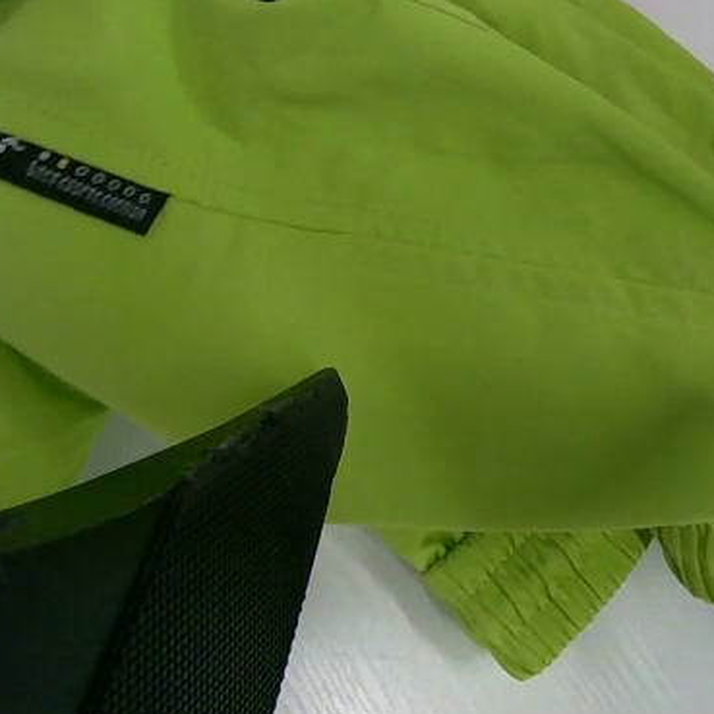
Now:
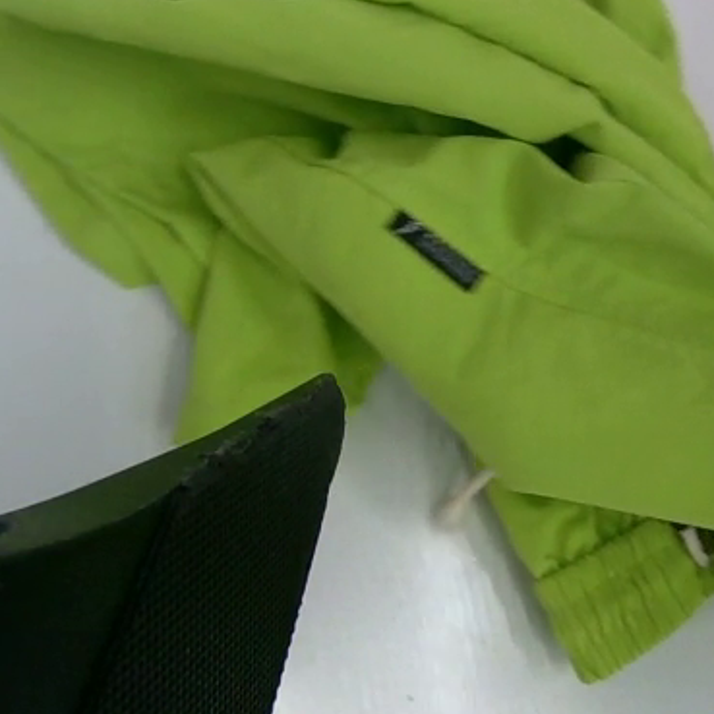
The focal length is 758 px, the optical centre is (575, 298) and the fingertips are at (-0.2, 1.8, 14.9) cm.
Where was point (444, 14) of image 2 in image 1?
out of view
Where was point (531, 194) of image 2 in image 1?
[209, 44]
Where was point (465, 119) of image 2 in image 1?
out of view
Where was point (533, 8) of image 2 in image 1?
out of view
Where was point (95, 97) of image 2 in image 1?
out of view
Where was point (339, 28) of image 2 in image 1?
out of view
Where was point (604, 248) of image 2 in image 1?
[359, 113]
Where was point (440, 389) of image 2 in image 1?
[144, 399]
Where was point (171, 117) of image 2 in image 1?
out of view
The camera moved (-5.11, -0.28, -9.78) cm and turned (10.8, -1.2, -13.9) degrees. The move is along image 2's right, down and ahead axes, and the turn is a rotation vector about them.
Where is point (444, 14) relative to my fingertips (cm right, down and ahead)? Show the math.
Match in image 1: out of view, so can't triangulate
Depth ≈ 28.2 cm
Right of the camera = (x - centre x) · depth / focal length = (444 - 575) · 28.2 / 758 = -4.9 cm
Down from the camera = (y - centre y) · depth / focal length = (14 - 298) · 28.2 / 758 = -10.6 cm
Offset = (right, down, depth) - fingertips = (-4.9, -10.6, 28.2) - (-0.2, 1.8, 14.9) = (-4.7, -12.4, 13.3) cm
Between the fingers? no
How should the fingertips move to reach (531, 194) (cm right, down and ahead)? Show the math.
Match in image 1: (209, 44)
Lens distortion: small
Without the rotation = (209, 44) rotated by (-10.8, 1.2, 13.9) degrees = (297, 123)
Shift in x = 297 - 531 = -234 px
Pixels from centre = 297 - 575 = -278 px
Depth = (focal length · move right - pixels from centre · move ahead) / shift = (758 · (-5.11) - (-278) · (-9.78)) / (-234) = (-3873.38 - 2718.84) / (-234) = -6592.22 / (-234) = 28.2 cm
Right of the camera = (x - centre x) · depth / focal length = (531 - 575) · 28.2 / 758 = -1.6 cm
Down from the camera = (y - centre y) · depth / focal length = (194 - 298) · 28.2 / 758 = -3.9 cm
Offset = (right, down, depth) - fingertips = (-1.6, -3.9, 28.2) - (-0.2, 1.8, 14.9) = (-1.4, -5.7, 13.3) cm
Between the fingers? no
